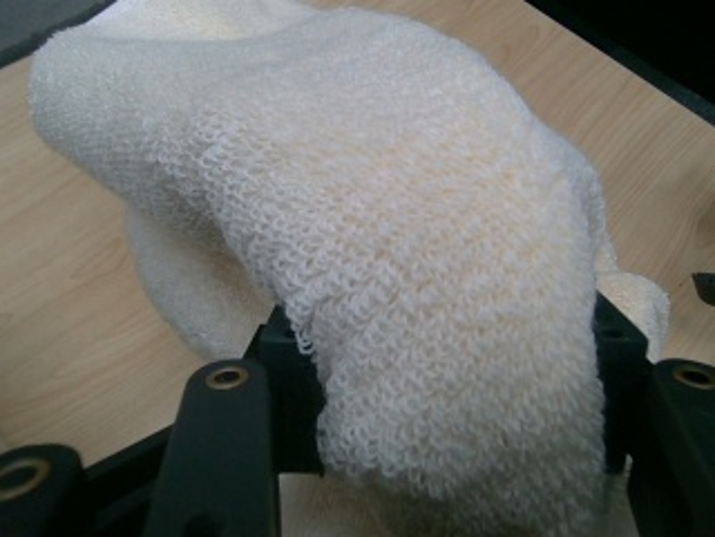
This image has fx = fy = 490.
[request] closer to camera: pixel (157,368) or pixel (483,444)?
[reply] pixel (483,444)
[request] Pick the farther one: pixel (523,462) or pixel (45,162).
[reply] pixel (45,162)
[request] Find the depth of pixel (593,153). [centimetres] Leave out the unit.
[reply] 37.2
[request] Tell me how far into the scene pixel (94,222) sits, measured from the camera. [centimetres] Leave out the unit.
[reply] 32.4
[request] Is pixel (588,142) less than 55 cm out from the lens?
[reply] yes
